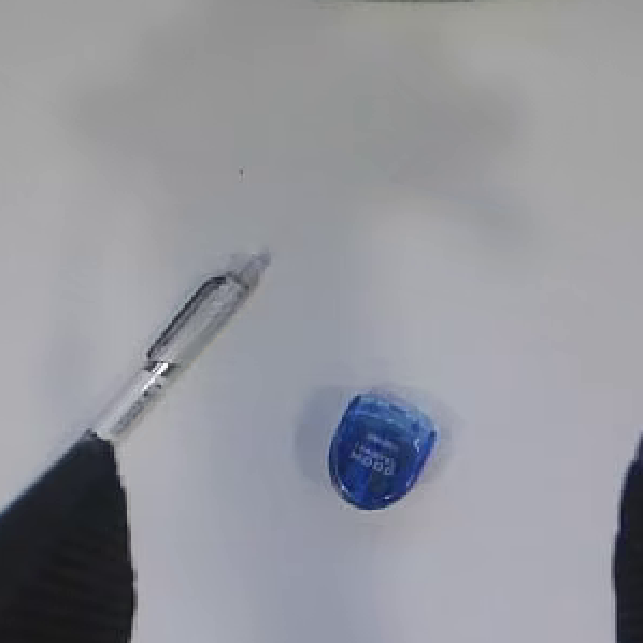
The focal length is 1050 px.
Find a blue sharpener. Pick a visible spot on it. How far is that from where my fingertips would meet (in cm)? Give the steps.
Where the fingertips would meet: pixel (365, 467), depth ≈ 12.1 cm
Blue sharpener: pixel (381, 450), depth ≈ 40.0 cm
Forward = object depth - fingertip depth = 40.0 - 12.1 = 27.9 cm
Right of the fingertips ≈ 0.4 cm
Down from the fingertips ≈ 5.2 cm
Total distance = sqrt(forward^2 + right^2 + down^2) = sqrt(27.9^2 + 0.4^2 + 5.2^2) = 28.4 cm
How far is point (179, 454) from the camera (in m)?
0.427
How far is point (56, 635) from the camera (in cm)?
9.5
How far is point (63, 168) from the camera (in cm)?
45.2
